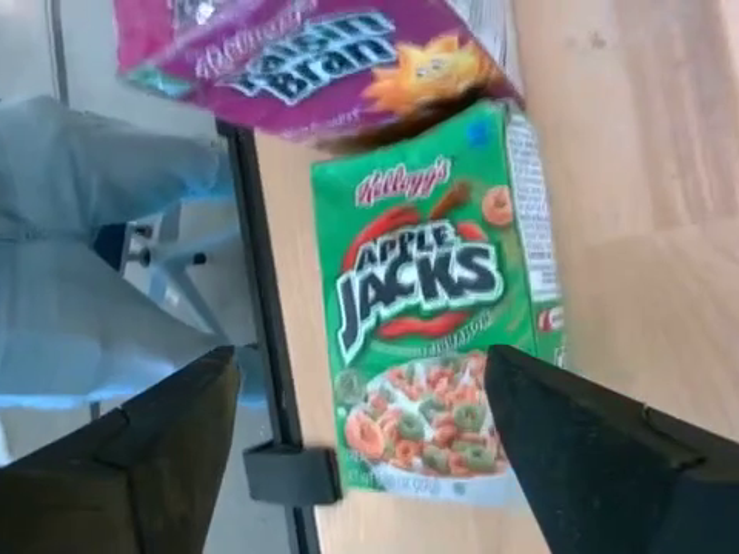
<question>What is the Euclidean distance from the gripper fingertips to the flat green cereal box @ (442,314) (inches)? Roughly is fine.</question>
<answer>The flat green cereal box @ (442,314) lies roughly 2 in from the fingertips.</answer>
